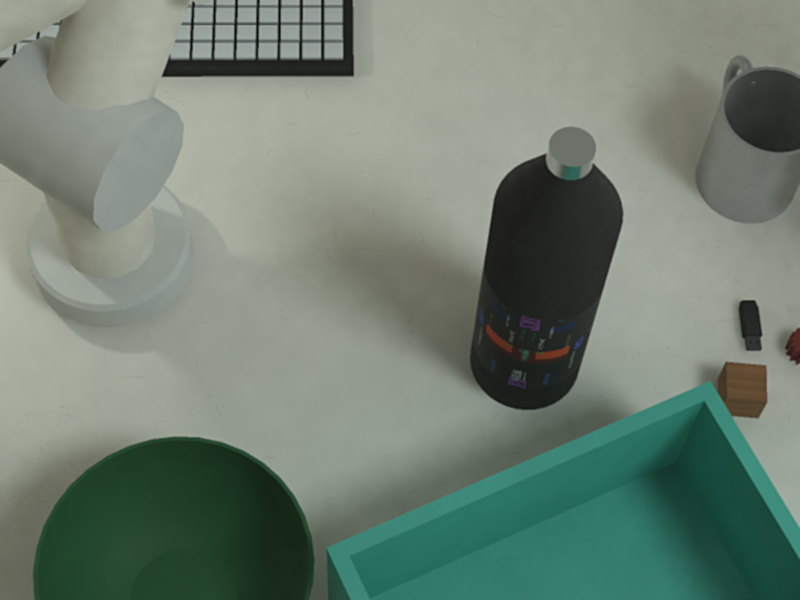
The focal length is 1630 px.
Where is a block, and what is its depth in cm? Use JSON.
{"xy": [743, 388], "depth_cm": 125.9}
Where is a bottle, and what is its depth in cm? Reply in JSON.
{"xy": [544, 273], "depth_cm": 108.4}
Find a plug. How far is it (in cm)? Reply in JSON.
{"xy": [750, 324], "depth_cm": 131.1}
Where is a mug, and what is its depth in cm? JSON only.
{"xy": [763, 124], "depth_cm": 137.7}
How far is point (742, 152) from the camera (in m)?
1.28
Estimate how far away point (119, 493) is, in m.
1.20
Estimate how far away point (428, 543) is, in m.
1.15
